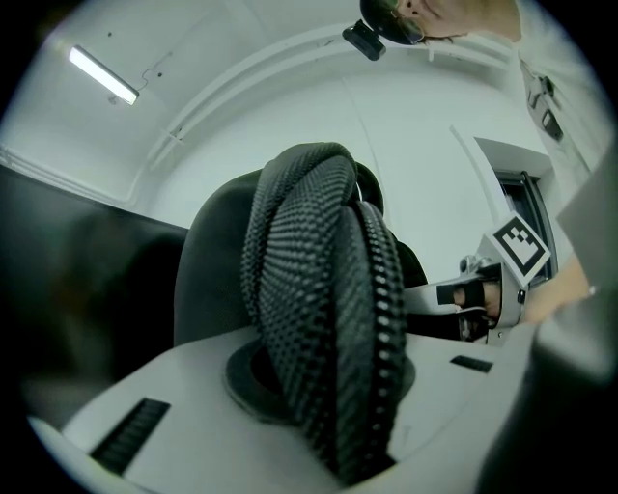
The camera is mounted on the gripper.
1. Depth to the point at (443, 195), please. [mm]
468
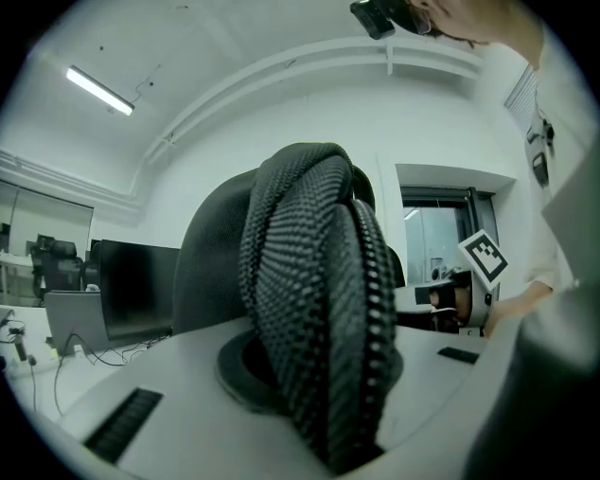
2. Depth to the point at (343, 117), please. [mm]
898
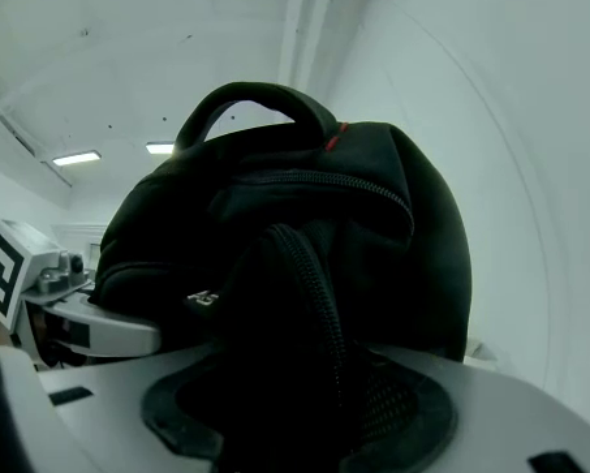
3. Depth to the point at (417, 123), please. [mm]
581
